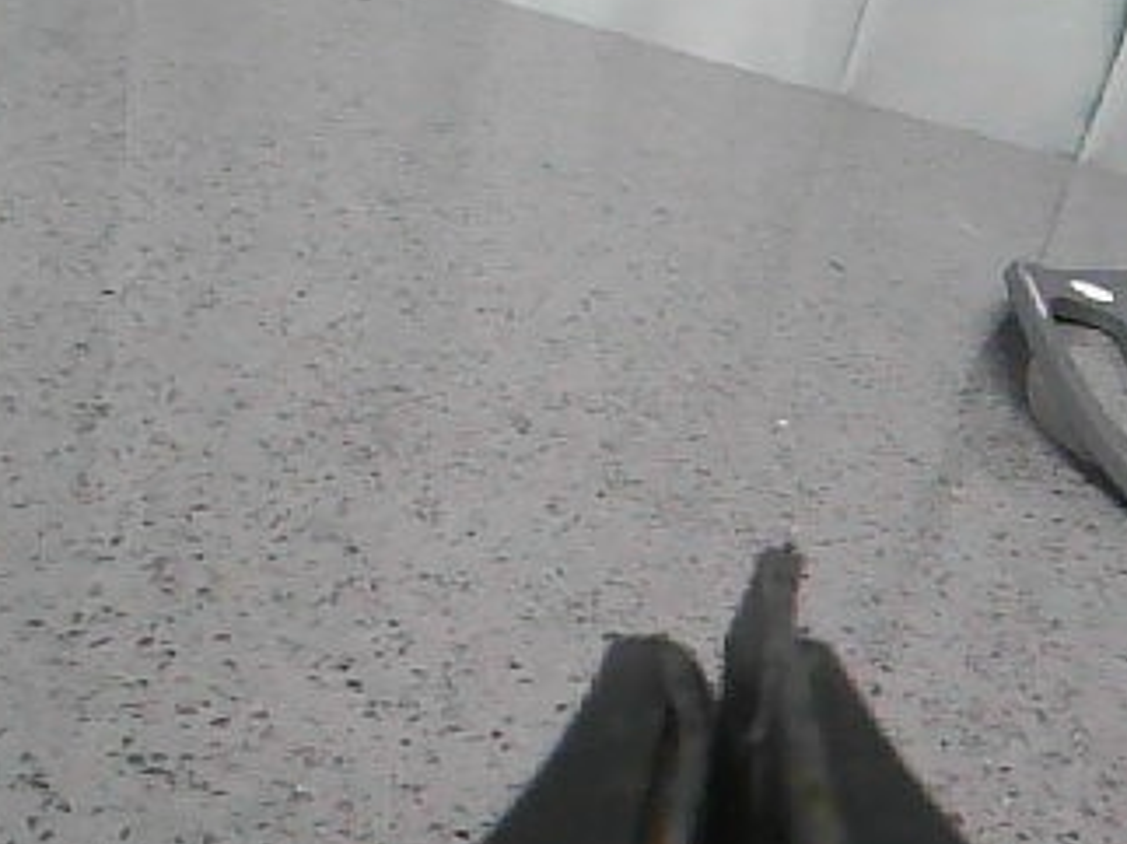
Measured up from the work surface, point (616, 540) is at 0.0 centimetres.
